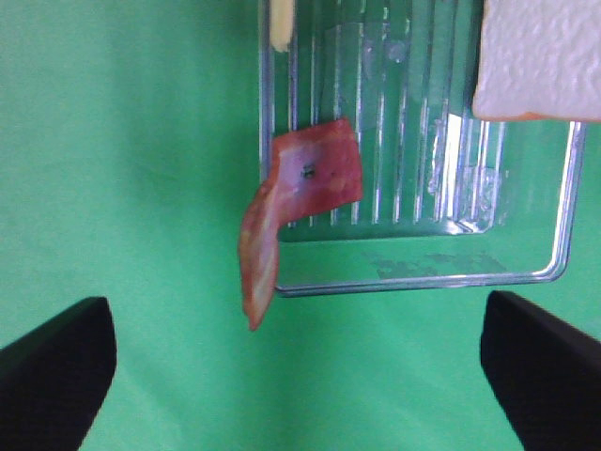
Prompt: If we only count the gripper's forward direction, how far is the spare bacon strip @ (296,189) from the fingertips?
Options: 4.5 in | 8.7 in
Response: 4.5 in

